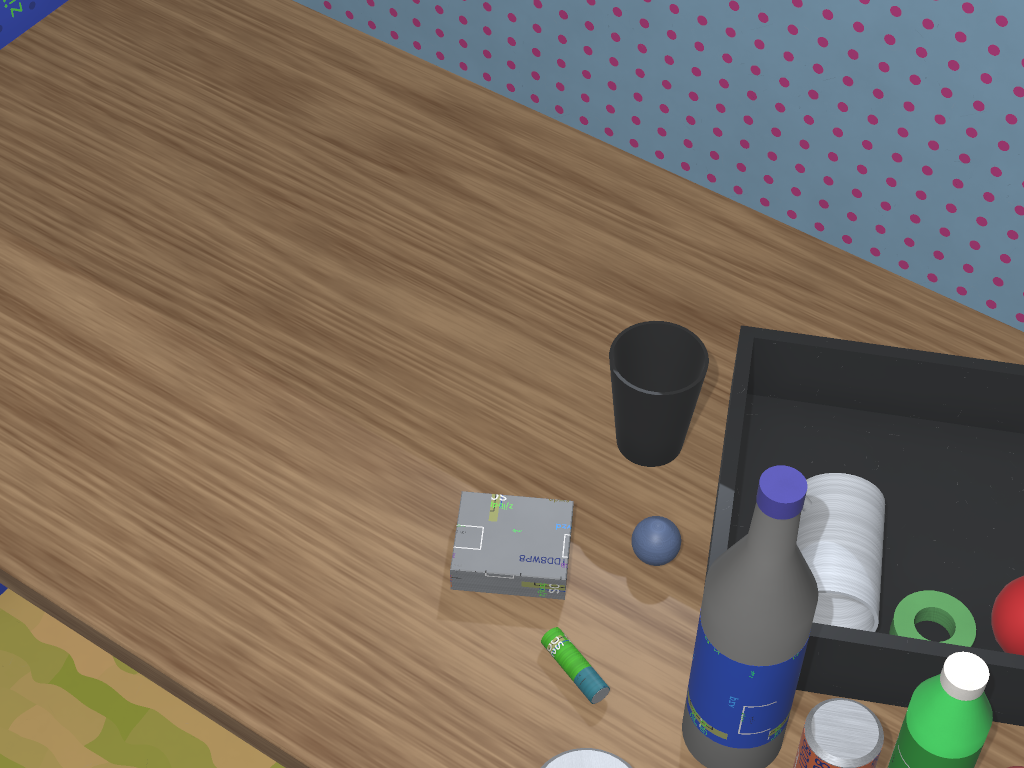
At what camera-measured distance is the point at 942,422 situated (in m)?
1.562

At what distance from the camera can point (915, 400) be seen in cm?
154.8

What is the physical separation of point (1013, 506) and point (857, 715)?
357 millimetres

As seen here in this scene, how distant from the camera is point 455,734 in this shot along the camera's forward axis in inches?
53.54

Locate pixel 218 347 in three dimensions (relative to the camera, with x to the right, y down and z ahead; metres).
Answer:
(-0.260, -0.032, 1.611)

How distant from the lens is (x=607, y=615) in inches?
56.35

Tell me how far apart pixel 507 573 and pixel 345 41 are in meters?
0.712

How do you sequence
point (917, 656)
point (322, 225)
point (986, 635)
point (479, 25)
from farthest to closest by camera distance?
point (479, 25), point (322, 225), point (986, 635), point (917, 656)

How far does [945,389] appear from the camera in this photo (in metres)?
1.532

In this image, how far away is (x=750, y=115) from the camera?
5.838ft

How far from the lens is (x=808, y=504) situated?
1.421 metres

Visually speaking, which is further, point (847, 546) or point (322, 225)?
point (322, 225)

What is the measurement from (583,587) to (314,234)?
465mm

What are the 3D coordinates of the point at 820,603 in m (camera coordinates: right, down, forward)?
(0.243, 0.173, 1.434)

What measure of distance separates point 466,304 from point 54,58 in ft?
1.798

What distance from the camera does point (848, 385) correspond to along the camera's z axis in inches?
61.00
